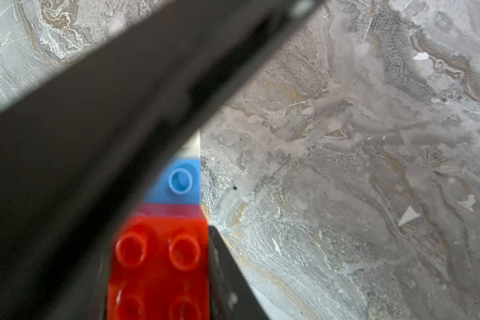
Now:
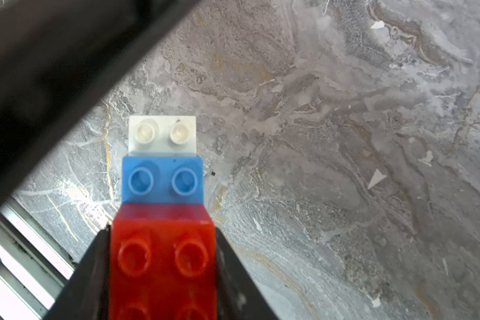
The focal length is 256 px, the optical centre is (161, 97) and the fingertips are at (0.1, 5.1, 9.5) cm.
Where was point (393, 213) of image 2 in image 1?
[425, 255]
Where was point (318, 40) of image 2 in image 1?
[355, 66]
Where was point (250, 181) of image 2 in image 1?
[272, 201]
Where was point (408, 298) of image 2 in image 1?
out of view
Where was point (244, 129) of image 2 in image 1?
[270, 147]
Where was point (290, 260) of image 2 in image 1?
[308, 287]
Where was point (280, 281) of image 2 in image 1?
[296, 307]
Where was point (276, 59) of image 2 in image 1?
[308, 81]
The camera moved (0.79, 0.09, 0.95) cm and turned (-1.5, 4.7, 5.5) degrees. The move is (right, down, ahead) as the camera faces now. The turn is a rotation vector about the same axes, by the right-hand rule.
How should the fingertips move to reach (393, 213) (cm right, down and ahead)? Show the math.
Match in image 1: (425, 255)
Lens distortion: small
Corrected for the turn = (425, 255) rotated by (1.5, -4.7, -5.5) degrees = (394, 212)
Shift in x = 394 - 393 = 1 px, too small to triangulate
Estimated depth: about 22.3 cm
Right of the camera: about 20.4 cm
Down from the camera: about 9.5 cm
From the fingertips = (right, down, depth) - fingertips = (20.4, 9.5, 22.3) - (0.1, 5.1, 9.5) = (20.3, 4.4, 12.8) cm
Would closing now pinch that exact spot? no
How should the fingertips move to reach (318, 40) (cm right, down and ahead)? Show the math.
Match in image 1: (355, 66)
Lens distortion: small
Corrected for the turn = (355, 66) rotated by (1.5, -4.7, -5.5) degrees = (321, 45)
Shift in y = 45 - 40 = 5 px, too small to triangulate
Estimated depth: about 24.3 cm
Right of the camera: about 15.1 cm
Down from the camera: about -5.1 cm
From the fingertips = (right, down, depth) - fingertips = (15.1, -5.1, 24.3) - (0.1, 5.1, 9.5) = (15.0, -10.2, 14.8) cm
Would closing now pinch that exact spot? no
